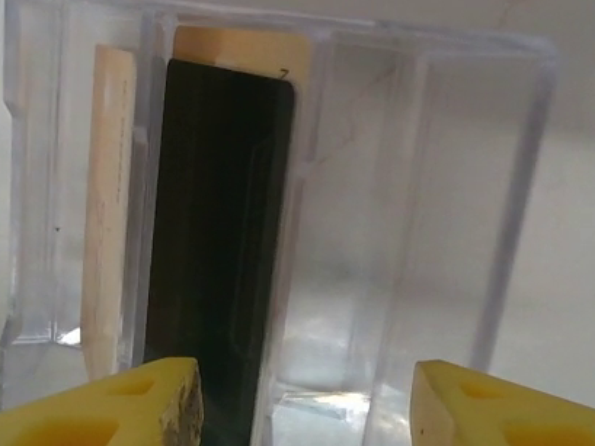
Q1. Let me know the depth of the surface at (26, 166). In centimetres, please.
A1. 16.8 cm.

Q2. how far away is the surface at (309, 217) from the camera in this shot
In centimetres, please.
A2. 15.5 cm.

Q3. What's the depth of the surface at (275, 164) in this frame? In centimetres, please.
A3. 10.0 cm.

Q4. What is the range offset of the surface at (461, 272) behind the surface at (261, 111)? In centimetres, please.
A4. 5.1 cm.

